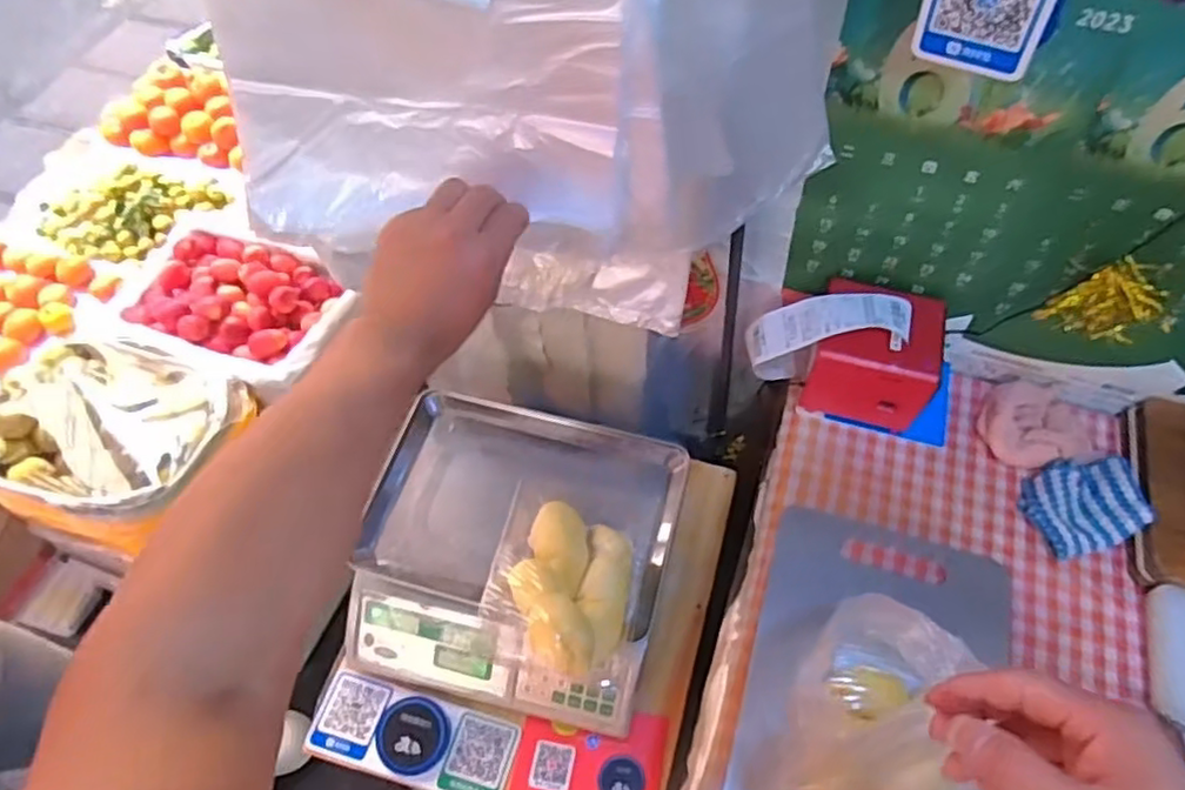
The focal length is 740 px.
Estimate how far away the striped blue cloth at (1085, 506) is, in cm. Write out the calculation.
Edge pixels: (1025, 519), (1133, 468)
Real span ≈ 12.4 cm
Span in the image = √((1133 - 1025)² + (519 - 468)²) = 119 px
Distance from the camera = focal length · real span / span in the image = 740 · 12.4 / 119 = 77.1 cm
